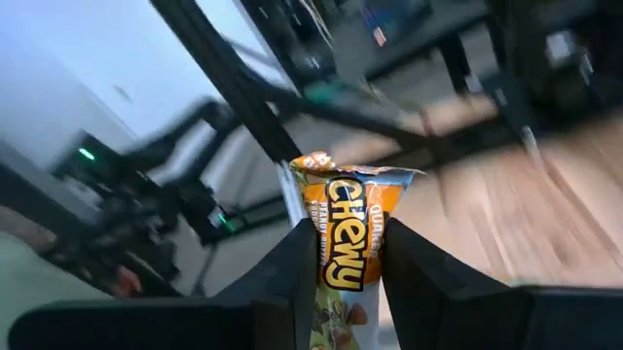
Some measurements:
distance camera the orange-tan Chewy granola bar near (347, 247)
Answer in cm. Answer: 9.1 cm.
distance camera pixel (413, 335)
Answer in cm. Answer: 7.3 cm.
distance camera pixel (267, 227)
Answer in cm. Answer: 62.5 cm.
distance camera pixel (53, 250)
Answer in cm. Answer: 42.6 cm.
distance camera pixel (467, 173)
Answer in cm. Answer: 44.9 cm.
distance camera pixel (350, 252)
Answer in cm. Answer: 9.1 cm.
